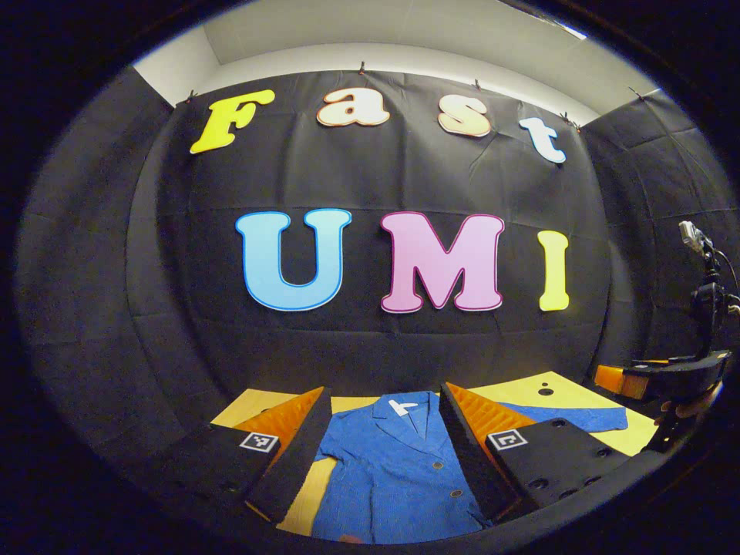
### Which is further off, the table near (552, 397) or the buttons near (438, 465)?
table

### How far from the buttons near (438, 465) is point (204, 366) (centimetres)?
80.2

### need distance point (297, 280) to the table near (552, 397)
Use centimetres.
93.8

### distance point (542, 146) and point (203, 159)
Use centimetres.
129.2

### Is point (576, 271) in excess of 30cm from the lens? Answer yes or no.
yes

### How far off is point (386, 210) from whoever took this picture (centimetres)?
67.7

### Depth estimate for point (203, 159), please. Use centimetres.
63.4

